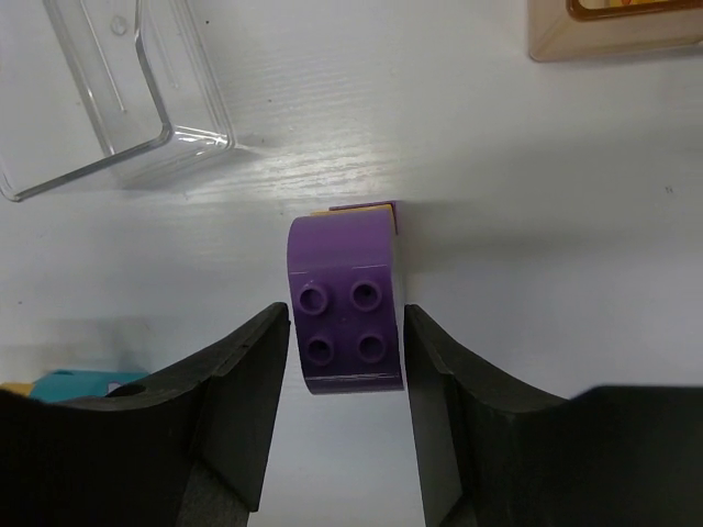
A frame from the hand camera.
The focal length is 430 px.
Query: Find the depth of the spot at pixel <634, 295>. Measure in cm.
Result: 21.0 cm
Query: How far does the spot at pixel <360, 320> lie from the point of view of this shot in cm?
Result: 13.0 cm
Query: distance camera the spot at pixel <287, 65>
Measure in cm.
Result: 21.2 cm
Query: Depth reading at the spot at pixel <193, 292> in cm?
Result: 23.9 cm
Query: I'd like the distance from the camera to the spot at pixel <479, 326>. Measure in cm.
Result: 22.2 cm
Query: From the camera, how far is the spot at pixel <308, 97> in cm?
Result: 21.3 cm
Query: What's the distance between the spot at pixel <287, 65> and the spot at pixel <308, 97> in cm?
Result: 1.9 cm
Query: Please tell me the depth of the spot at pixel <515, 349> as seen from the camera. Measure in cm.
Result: 22.2 cm
